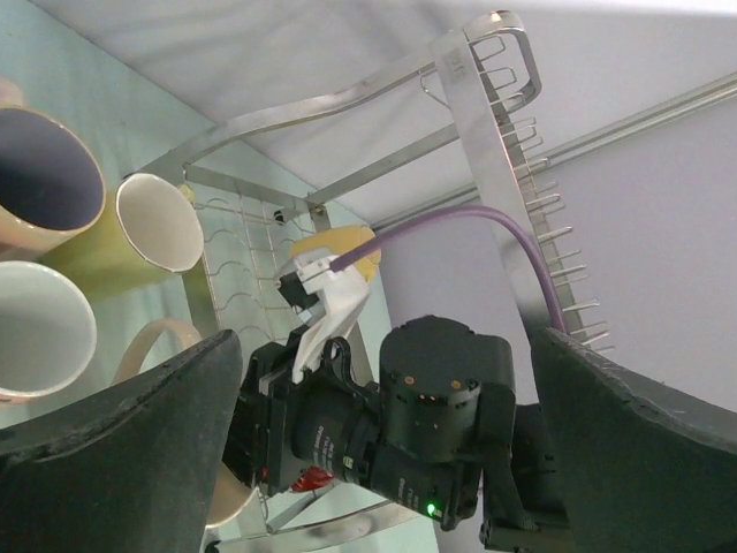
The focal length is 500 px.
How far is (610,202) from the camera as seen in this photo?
902 millimetres

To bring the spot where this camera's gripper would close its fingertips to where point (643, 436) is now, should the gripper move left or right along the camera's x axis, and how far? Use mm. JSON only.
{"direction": "right", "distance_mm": 41}

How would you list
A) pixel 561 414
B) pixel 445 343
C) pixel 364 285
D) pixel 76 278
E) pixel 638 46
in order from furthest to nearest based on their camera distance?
pixel 638 46, pixel 76 278, pixel 364 285, pixel 445 343, pixel 561 414

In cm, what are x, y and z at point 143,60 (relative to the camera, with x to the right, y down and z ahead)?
(-26.4, -25.4, 59.2)

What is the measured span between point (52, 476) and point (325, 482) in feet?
1.599

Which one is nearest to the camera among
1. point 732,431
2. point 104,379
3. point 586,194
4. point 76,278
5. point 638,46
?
point 732,431

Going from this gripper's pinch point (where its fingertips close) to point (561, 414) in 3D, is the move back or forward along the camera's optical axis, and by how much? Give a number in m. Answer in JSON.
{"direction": "back", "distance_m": 0.029}

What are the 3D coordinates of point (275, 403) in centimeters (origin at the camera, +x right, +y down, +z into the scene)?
(-5.5, 7.6, 29.6)

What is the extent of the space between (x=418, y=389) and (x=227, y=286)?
372 mm

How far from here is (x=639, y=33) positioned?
0.693 metres

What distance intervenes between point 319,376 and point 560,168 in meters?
0.814

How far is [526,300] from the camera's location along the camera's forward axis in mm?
368

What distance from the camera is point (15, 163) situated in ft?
1.149

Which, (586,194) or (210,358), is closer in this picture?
(210,358)

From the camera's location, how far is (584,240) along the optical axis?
91.0cm

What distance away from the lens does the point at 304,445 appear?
0.305m

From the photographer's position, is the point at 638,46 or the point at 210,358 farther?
the point at 638,46

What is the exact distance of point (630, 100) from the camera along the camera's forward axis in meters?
0.843

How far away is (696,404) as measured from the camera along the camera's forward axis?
8.4 centimetres

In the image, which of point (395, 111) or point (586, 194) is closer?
point (395, 111)

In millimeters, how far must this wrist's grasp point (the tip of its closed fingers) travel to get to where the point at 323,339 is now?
157

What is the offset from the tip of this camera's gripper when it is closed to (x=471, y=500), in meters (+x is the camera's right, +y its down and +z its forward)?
(0.053, 0.108, 0.126)

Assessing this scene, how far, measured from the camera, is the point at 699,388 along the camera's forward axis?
77.7 centimetres

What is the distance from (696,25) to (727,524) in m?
0.868

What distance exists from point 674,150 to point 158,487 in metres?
1.010

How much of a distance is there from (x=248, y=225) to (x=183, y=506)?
1.800ft

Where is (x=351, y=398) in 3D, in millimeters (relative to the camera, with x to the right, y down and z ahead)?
(-10, 75, 306)
